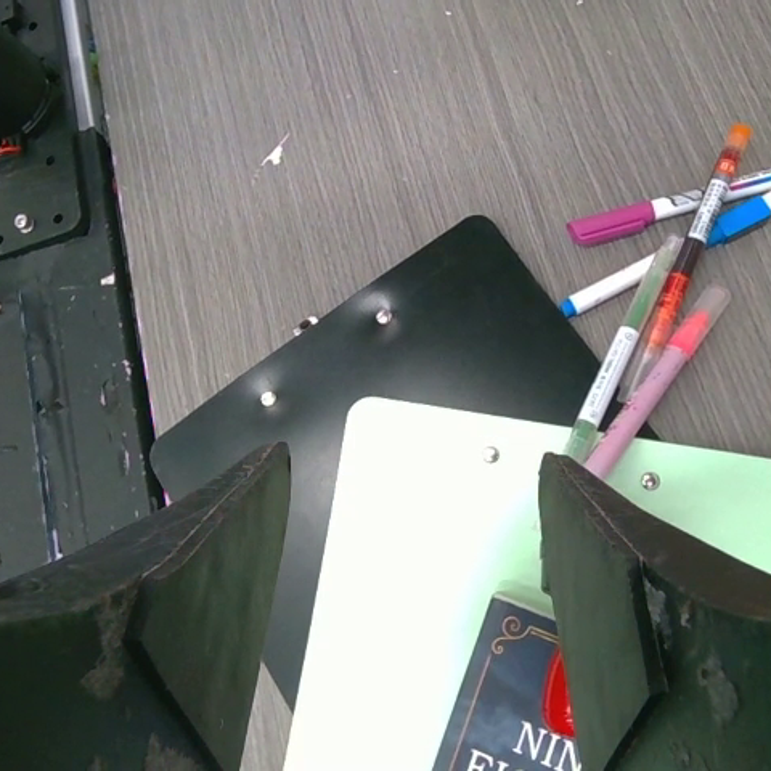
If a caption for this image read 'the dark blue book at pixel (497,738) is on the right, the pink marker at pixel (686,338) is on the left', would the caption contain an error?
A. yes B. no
A
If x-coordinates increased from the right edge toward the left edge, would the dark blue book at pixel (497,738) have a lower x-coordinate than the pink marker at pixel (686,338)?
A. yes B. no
B
